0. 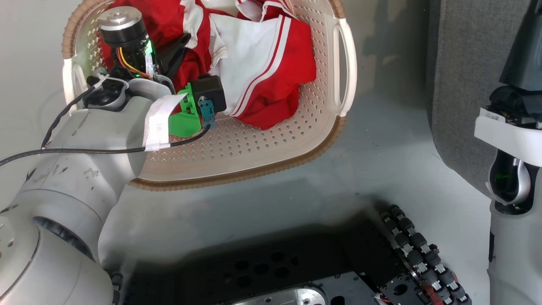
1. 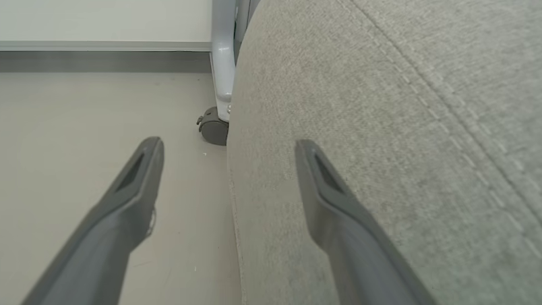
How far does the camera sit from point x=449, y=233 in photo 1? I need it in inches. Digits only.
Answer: 3.9
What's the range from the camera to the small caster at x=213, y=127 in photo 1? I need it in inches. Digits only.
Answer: 19.7
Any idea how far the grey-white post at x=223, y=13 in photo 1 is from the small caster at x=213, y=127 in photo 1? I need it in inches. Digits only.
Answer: 7.9
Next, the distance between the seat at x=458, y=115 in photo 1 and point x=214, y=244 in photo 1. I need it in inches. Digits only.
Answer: 13.6
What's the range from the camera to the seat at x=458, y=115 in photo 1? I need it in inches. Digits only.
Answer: 4.4
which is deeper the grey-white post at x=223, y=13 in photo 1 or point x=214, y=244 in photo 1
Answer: grey-white post at x=223, y=13 in photo 1
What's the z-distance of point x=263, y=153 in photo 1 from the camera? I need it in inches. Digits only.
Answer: 7.8
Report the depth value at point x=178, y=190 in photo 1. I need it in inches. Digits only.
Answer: 17.8
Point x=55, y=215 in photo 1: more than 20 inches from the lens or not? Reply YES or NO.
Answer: NO
